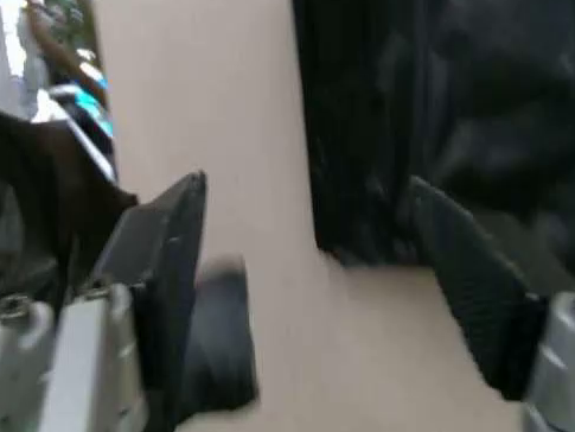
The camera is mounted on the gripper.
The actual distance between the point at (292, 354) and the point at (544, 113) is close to 15.9 inches.
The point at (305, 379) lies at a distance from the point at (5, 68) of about 44.3 inches.
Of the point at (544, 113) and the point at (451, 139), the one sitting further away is the point at (451, 139).
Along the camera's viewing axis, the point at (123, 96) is 26.8 inches out.
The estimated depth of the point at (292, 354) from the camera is 23.5 inches.
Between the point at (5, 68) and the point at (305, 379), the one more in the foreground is the point at (305, 379).
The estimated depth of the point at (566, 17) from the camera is 12.3 inches.
